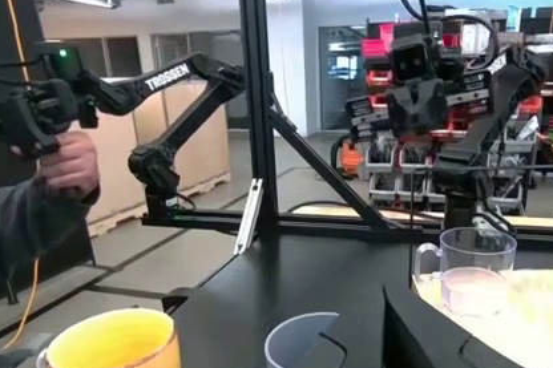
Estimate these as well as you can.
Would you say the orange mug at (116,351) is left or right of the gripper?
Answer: To grasp the orange mug at (116,351), the jaws have to slide left.
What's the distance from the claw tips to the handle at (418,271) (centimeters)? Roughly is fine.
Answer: Straight-line range from the fingertips to the handle at (418,271): 44 cm.
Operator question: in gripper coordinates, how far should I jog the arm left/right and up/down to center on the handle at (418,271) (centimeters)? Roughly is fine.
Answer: In the gripper frame, pointing the fingers straight at the handle at (418,271) calls for a shift of 9 cm right and 19 cm down.
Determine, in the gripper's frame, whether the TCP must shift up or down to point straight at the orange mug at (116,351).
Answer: For pointing at the orange mug at (116,351), the required vertical shift in gripper coordinates is down.
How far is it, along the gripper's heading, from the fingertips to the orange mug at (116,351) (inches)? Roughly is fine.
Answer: The gripper's remaining advance to be level with the orange mug at (116,351) is 7 in.
